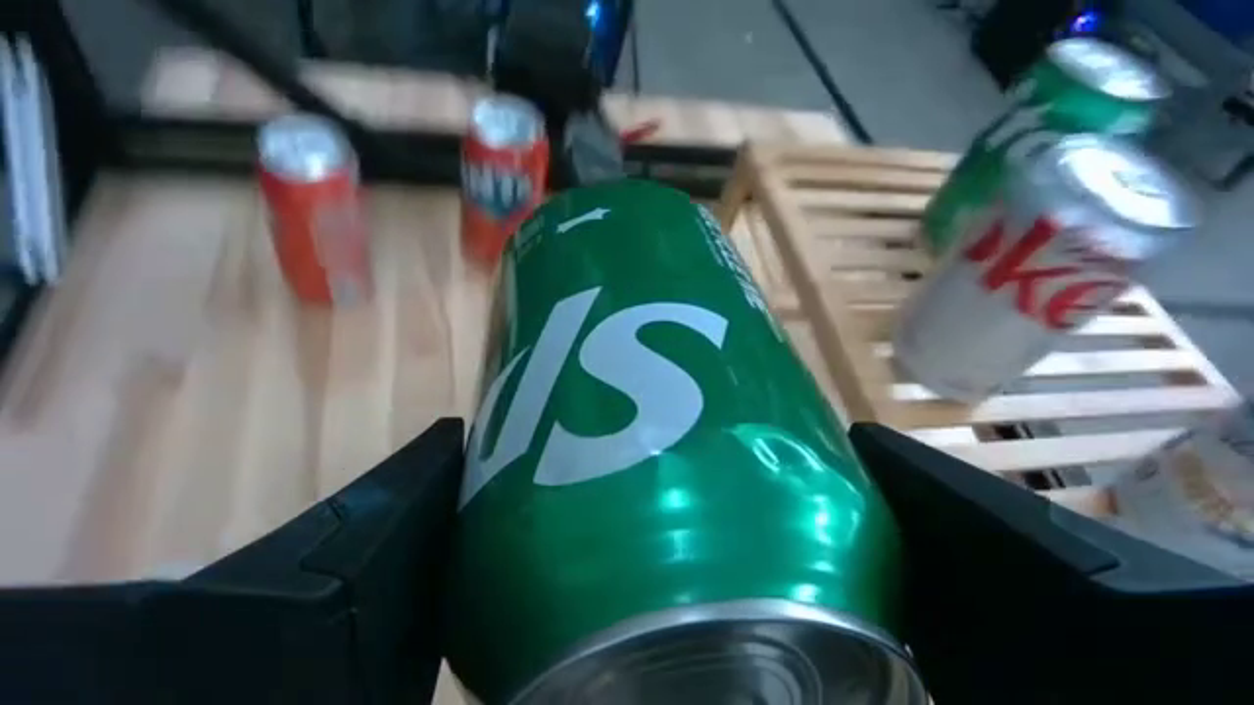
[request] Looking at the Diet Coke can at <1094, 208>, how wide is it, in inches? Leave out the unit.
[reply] 2.4
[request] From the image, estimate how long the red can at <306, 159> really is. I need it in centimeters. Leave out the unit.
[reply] 13.6
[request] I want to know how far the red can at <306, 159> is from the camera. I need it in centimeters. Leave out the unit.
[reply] 39.7
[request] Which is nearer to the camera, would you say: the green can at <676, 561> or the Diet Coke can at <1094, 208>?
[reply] green can
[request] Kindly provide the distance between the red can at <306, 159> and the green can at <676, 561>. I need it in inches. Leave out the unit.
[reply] 16.2
